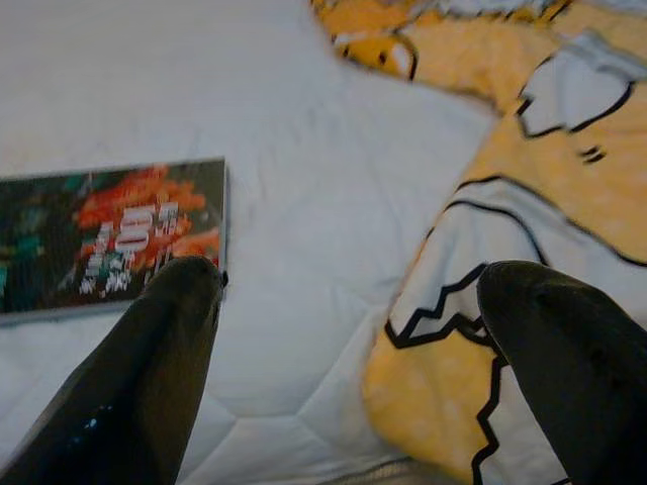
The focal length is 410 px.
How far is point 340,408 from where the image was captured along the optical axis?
26.5cm

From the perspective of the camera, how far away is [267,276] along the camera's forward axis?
29.6cm

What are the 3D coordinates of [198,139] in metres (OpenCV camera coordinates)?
(-0.124, -0.100, 0.409)

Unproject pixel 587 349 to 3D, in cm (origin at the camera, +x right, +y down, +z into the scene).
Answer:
(4.3, 1.8, 6.6)

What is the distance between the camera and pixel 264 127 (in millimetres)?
419

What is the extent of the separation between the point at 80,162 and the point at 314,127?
0.228 metres

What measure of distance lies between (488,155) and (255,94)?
0.866ft

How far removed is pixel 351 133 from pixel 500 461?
0.294 metres

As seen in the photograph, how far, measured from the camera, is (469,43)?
0.453 metres

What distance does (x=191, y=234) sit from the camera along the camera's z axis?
0.309 meters

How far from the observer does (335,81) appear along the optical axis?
1.555 feet

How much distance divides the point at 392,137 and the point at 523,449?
0.271 m

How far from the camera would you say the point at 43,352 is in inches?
10.61

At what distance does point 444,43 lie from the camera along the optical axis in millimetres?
464

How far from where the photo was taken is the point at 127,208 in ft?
1.092

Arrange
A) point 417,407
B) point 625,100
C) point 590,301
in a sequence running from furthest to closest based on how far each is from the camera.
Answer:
1. point 625,100
2. point 417,407
3. point 590,301

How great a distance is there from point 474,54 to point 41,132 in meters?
0.467

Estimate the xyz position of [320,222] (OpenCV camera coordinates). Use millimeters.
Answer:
(-2, -14, 324)

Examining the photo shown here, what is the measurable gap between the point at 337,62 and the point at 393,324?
36.3cm

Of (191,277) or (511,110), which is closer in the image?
(191,277)

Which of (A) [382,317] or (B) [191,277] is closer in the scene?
(B) [191,277]

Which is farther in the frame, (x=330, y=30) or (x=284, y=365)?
(x=330, y=30)

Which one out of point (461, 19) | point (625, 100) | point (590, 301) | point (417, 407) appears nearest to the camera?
point (590, 301)
